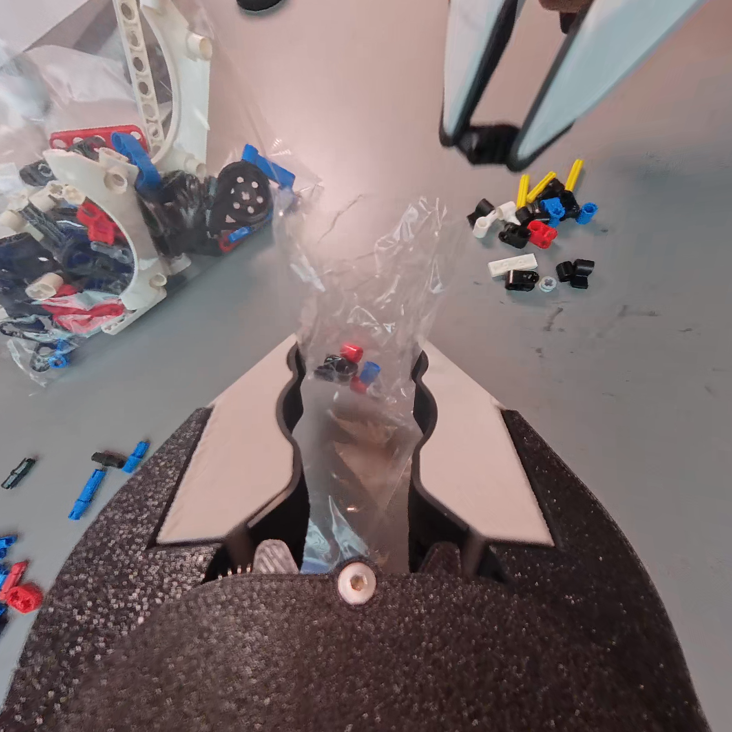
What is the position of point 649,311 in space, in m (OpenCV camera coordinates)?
(0.142, -0.027, 0.167)

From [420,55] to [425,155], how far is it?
0.091 meters

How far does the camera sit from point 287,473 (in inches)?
2.89

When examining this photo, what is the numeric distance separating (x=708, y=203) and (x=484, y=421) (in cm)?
20.6

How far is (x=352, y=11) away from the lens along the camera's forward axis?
0.846ft

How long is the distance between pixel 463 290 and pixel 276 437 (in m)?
0.137

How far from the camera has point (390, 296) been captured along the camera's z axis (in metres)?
0.180

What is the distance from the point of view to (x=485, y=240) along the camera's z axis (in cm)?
18.8

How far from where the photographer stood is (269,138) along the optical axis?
227 millimetres

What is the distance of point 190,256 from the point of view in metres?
0.200

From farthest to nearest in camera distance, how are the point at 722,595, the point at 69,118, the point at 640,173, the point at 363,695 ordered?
the point at 640,173 > the point at 69,118 > the point at 722,595 > the point at 363,695

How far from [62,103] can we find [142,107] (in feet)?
0.114

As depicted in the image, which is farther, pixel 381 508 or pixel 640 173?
pixel 640 173

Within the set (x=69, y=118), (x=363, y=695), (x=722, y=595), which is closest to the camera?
(x=363, y=695)

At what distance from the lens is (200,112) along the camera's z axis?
0.529 ft

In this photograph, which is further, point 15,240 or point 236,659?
point 15,240

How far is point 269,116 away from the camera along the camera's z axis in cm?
23.3

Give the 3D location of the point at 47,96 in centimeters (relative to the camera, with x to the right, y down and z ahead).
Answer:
(-14.3, -12.0, 14.8)

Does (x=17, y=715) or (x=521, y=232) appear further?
(x=521, y=232)

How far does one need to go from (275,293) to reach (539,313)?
14.5 centimetres

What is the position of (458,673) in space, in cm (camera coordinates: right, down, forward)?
(1.2, 4.0, 4.2)

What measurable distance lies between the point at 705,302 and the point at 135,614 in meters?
0.245

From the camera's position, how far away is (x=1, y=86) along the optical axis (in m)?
0.140
